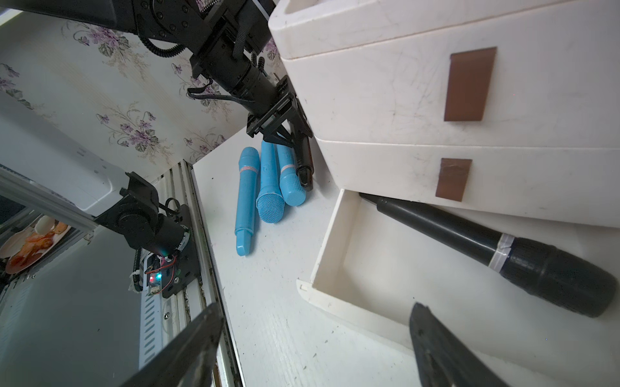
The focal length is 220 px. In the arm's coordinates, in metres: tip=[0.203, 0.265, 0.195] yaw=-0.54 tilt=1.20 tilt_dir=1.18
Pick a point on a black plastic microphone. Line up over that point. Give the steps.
Black plastic microphone: pixel (547, 272)
Where the gripper would land: (375, 361)
Error right in the image ≈ 0.157 m
Error up in the image ≈ 0.049 m
Image right, in the arm's axes = (cos(yaw), sin(yaw)) = (cos(-0.54), sin(-0.54)) = (0.858, -0.514)
Image up, in the arm's axes = (-sin(yaw), cos(yaw)) = (0.514, 0.858)
Move = error right × image right + error up × image up = 0.157 × (0.858, -0.514) + 0.049 × (0.514, 0.858) = (0.160, -0.039) m
New position = tip + move = (0.203, 0.265) + (0.160, -0.039) = (0.363, 0.226) m
Length of the move = √(0.160² + (-0.039)²) = 0.165 m
Lined up before moving (within 0.02 m)? 0.165 ≥ 0.02, so no
